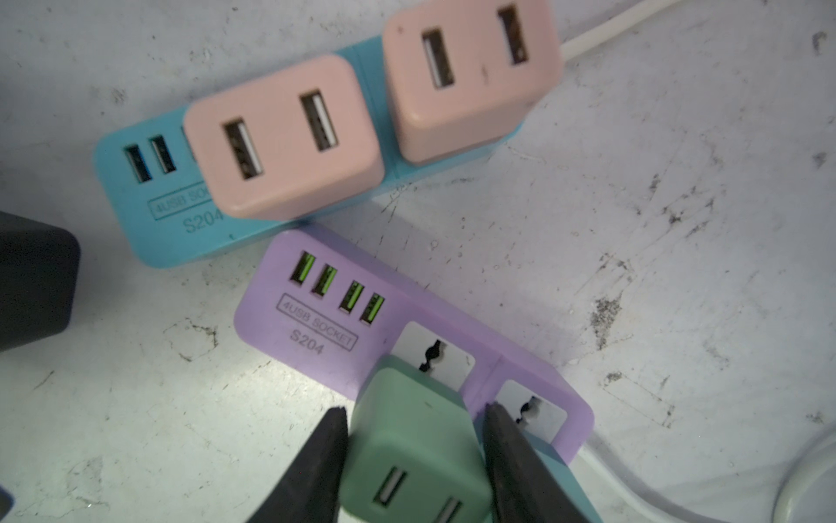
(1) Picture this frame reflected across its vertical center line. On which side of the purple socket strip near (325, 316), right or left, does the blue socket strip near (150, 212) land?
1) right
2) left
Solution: 1)
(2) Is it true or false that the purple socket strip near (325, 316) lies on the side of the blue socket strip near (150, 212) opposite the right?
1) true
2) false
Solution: 2)
